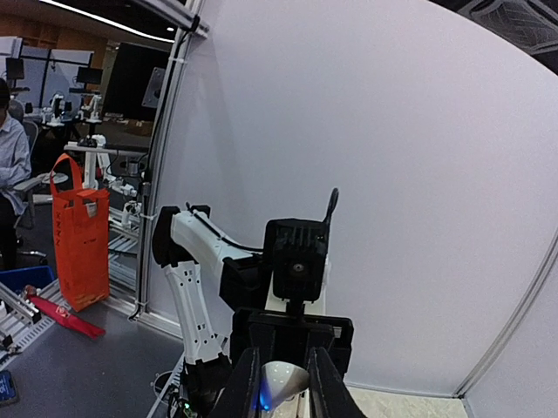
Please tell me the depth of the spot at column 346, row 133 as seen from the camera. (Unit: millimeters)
565 mm.
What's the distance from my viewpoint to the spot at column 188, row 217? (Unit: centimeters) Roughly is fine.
50 cm.
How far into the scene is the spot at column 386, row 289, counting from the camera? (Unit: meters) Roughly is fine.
0.65 m.
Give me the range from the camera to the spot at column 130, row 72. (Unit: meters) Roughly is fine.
0.62 m.
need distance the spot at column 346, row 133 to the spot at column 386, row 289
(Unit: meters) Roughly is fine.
0.37 m.
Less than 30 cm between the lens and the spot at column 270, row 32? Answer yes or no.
No.
